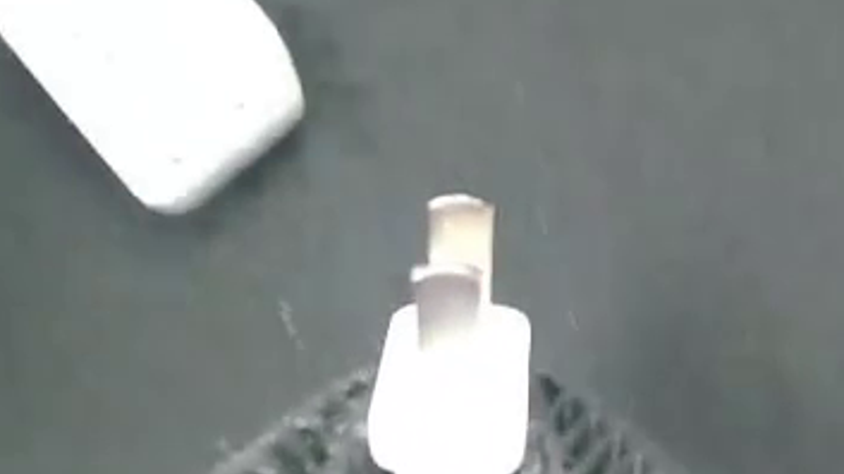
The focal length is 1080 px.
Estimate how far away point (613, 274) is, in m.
0.187
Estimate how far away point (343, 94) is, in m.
0.179
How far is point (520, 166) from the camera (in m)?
0.184
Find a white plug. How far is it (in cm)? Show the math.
Location: (448, 415)
Opposite edges: (368, 424), (523, 432)
Size in the image = sqrt((523 - 368)^2 + (432 - 424)^2) = 155 px
Actual size ≈ 1.6 cm
Distance from the camera = focal length * actual size / size in the image = 1080 * 1.6 / 155 = 11.1 cm
